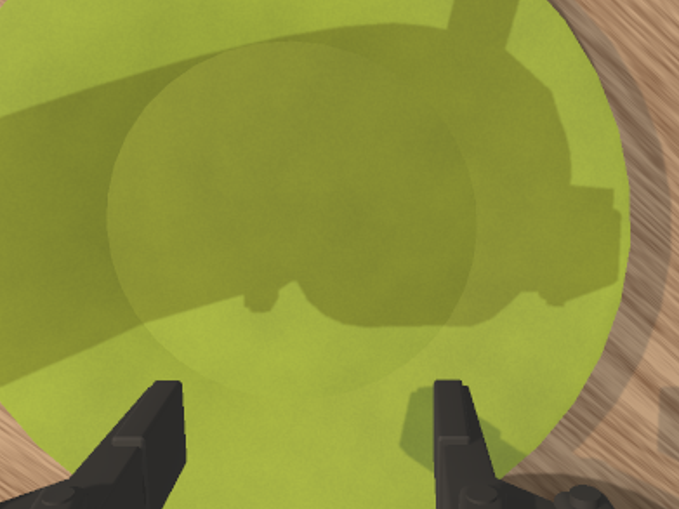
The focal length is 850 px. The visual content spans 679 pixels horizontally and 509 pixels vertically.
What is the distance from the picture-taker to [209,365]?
24.6cm

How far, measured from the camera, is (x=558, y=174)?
217mm

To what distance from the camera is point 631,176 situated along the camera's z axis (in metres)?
0.229

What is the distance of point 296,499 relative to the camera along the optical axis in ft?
0.803

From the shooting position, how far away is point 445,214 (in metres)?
0.231

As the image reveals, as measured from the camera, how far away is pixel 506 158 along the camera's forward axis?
0.221m

